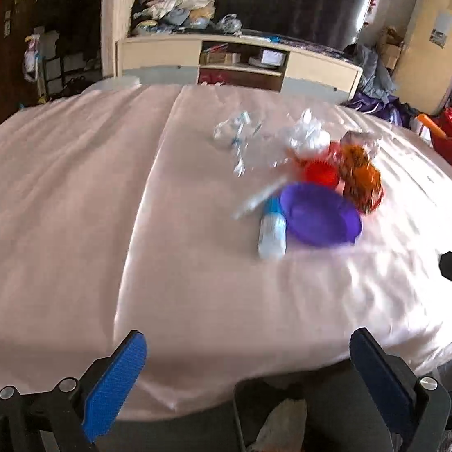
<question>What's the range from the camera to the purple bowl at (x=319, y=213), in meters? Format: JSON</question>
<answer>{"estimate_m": 0.222}</answer>
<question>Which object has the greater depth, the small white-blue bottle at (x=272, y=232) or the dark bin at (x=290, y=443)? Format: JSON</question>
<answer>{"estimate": "dark bin"}</answer>
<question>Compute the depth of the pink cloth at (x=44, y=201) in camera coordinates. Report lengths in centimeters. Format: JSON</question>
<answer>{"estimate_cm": 17.6}</answer>
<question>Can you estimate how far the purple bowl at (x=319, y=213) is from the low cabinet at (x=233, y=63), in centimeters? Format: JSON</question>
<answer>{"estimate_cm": 151.9}</answer>
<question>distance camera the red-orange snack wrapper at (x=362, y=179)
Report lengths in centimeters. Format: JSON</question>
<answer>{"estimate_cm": 21.6}</answer>
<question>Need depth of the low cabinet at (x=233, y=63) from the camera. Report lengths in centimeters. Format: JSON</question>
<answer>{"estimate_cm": 118.8}</answer>
